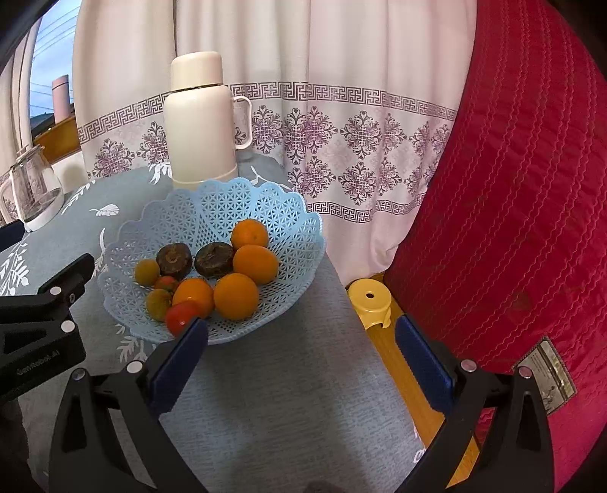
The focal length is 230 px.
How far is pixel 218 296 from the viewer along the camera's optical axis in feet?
0.563

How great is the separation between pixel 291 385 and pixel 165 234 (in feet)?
0.708

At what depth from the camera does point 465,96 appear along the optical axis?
0.598m

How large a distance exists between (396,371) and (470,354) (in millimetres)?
320

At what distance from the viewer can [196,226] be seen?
0.869 feet

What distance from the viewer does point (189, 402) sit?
12.7cm

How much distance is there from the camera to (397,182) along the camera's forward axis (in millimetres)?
776

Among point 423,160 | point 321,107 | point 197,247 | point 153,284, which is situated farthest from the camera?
point 423,160

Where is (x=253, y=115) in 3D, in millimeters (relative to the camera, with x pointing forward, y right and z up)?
(556, -131, 372)

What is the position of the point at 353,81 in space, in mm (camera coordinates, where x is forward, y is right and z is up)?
(520, 147, 474)

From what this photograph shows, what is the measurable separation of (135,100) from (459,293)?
1195 millimetres

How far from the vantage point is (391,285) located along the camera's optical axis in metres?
1.104

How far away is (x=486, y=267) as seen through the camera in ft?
1.983

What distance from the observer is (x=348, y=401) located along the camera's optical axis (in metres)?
0.133

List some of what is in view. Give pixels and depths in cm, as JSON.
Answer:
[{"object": "cream thermos flask", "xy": [199, 117], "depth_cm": 28.3}, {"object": "pale blue plastic lattice basket", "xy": [213, 212], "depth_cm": 27.2}, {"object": "small red tomato-like fruit", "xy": [181, 317], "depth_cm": 13.8}, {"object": "yellow stool", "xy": [370, 299], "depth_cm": 94.6}]

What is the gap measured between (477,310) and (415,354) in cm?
80.3

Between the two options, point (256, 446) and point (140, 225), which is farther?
point (140, 225)

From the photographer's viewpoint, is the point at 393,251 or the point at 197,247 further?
the point at 393,251
